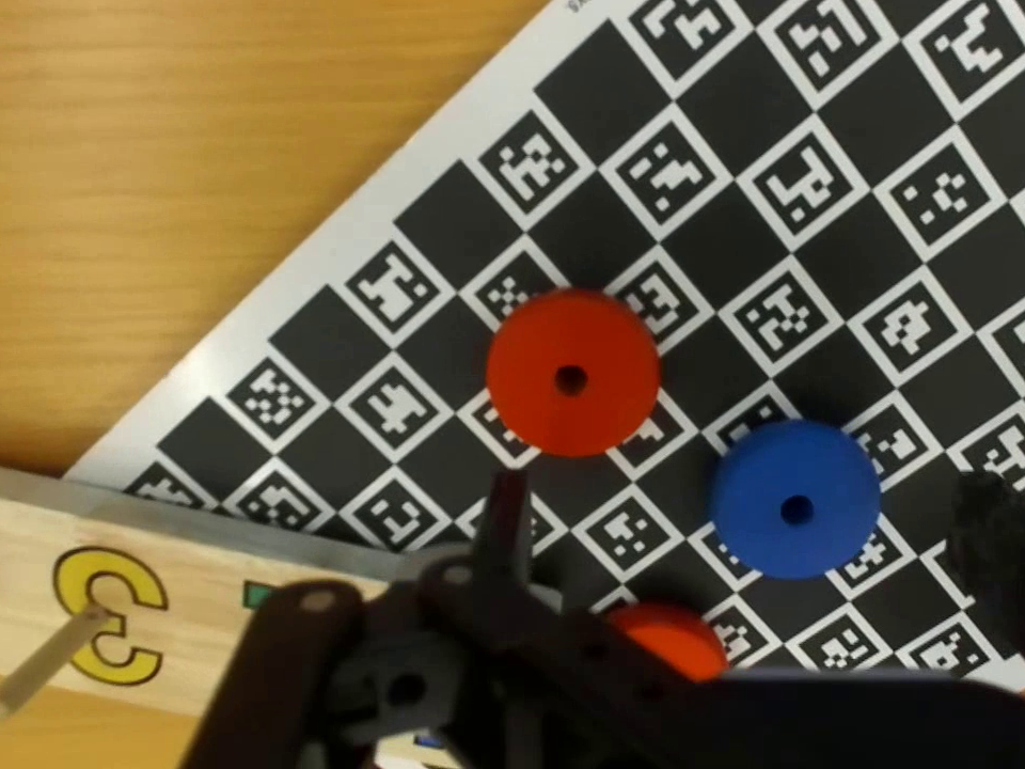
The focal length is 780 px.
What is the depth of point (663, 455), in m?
0.182
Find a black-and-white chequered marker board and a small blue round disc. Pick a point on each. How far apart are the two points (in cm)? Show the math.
Black-and-white chequered marker board: at (876, 256), depth ≈ 16.5 cm
Small blue round disc: at (797, 499), depth ≈ 18.0 cm
Difference across the image ≈ 5.5 cm
Depth difference = 18.0 − 16.5 = 1.5 cm
Straight-line distance = √(difference across the image² + depth difference²) = √(5.5² + 1.5²) = 5.7 cm
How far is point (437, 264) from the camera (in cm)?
16.8
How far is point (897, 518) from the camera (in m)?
0.186
